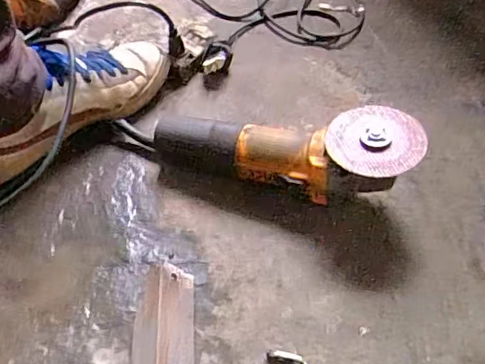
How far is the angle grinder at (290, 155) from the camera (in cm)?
55.0
